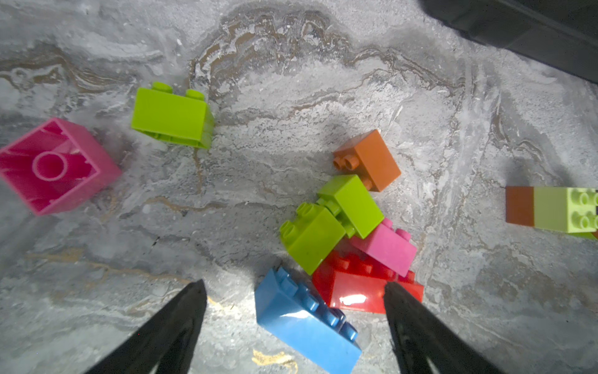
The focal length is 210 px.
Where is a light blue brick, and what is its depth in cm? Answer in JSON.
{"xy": [304, 321], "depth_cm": 11.6}
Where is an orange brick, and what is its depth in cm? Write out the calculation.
Position in the image: (372, 158)
Opposite edges: (353, 142), (380, 191)
Apparent span = sqrt((380 - 353)^2 + (191 - 142)^2) = 56 px
Real span ≈ 3.3 cm
Depth = focal length * real span / apparent span = 210 * 3.3 / 56 = 12.4 cm
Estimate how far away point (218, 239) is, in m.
0.137
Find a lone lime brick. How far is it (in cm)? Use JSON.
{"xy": [171, 117], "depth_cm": 10.4}
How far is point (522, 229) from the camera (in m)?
0.197
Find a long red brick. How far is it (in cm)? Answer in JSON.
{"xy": [353, 292], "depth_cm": 12.4}
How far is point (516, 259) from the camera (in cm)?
19.4
